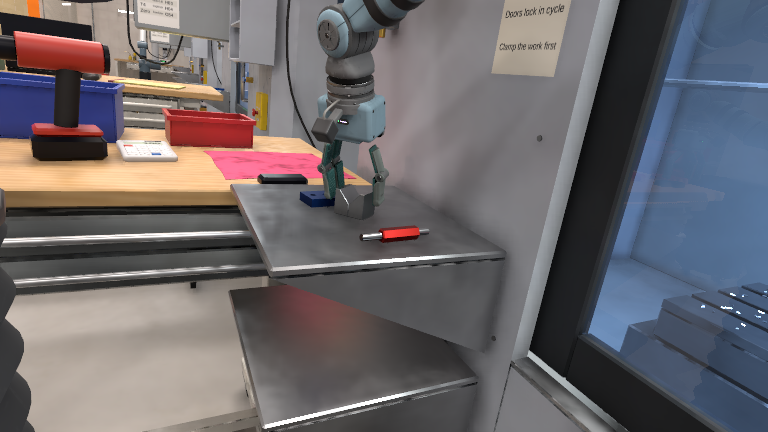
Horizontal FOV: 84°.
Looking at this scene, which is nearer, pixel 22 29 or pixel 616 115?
pixel 616 115

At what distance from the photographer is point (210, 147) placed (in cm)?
110.4

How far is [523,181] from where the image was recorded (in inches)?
22.63

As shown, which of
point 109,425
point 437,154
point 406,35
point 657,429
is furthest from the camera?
point 109,425

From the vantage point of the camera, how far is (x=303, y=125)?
1.857 metres

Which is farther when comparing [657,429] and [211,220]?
[211,220]

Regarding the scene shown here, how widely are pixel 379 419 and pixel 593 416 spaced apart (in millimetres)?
275

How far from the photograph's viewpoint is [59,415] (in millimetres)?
1441

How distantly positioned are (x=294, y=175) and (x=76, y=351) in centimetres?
154.9

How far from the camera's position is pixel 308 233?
572mm

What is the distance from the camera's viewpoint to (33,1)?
7.203m

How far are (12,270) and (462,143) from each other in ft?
2.384

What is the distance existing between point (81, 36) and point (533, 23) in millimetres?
2132

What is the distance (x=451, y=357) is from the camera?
0.703m

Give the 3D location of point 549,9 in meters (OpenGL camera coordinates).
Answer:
(0.204, 0.254, -0.529)

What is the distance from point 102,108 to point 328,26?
74.1 cm

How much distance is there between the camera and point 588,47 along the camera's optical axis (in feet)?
1.580

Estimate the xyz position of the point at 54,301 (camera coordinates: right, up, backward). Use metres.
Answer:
(-1.585, -0.411, -2.066)

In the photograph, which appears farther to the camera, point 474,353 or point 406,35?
point 406,35

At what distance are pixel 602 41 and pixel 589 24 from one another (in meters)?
0.026

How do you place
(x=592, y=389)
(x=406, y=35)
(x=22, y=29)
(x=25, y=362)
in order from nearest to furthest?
1. (x=592, y=389)
2. (x=406, y=35)
3. (x=25, y=362)
4. (x=22, y=29)

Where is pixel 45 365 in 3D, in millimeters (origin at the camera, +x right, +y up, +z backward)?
(-1304, -576, -1654)

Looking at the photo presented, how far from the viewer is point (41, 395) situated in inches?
59.55
